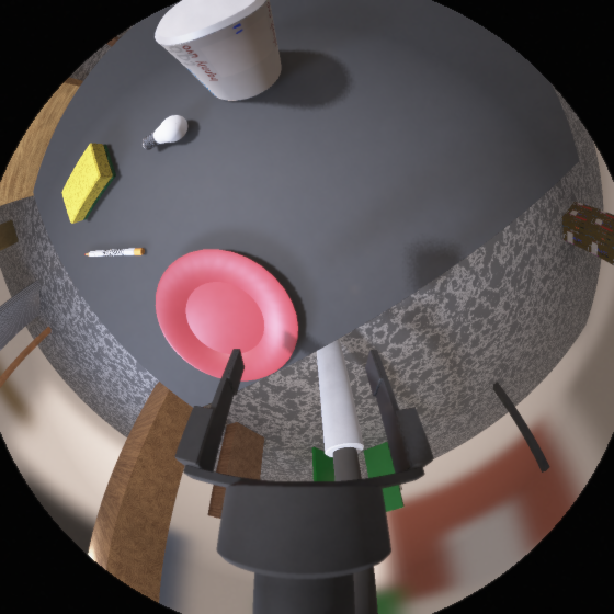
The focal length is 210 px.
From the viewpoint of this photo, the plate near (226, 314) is 22.4 cm away.
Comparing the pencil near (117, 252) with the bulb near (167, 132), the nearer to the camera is the bulb.
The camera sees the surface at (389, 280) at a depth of 21.2 cm.
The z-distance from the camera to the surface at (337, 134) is 14.1 cm.
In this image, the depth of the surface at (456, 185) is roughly 15.8 cm.
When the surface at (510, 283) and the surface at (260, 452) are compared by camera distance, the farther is the surface at (260, 452).
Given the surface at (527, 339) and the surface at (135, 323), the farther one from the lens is the surface at (527, 339).
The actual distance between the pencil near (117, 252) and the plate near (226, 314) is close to 17.1 cm.
